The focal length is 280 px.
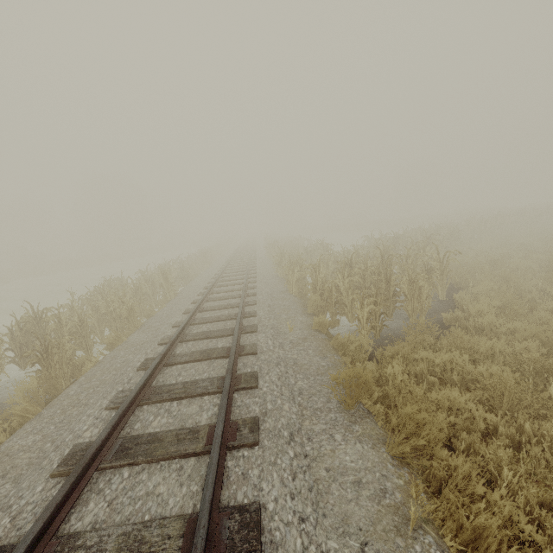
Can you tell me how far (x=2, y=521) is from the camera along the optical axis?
112 inches

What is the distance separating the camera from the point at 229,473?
10.2ft

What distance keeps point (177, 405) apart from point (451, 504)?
3708 millimetres

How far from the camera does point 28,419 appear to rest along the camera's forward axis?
16.2 feet

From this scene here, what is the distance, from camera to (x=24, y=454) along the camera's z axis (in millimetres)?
3947

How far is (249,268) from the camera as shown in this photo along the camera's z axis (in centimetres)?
1714

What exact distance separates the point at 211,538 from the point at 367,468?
1761mm

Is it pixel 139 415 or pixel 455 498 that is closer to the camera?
pixel 455 498

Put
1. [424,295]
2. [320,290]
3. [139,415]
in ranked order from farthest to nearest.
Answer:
[320,290]
[424,295]
[139,415]

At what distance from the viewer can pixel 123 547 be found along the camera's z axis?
2.42m

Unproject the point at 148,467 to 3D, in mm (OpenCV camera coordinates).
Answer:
(-1531, 2273, 3299)

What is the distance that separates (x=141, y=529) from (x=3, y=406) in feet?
20.4

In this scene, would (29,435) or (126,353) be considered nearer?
(29,435)

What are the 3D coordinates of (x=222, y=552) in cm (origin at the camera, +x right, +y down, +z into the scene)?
(-45, 228, 229)

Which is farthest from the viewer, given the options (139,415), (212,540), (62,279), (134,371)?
(62,279)

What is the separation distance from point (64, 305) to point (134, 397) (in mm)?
7242

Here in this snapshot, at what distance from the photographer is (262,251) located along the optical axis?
2956cm

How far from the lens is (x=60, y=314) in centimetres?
771

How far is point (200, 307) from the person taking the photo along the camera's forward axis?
9664 mm

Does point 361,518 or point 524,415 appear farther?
point 524,415

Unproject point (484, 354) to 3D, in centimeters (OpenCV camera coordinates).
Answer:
(404, 152, 538)

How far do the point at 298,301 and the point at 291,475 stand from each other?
24.0ft

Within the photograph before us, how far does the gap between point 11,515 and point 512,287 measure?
12140mm
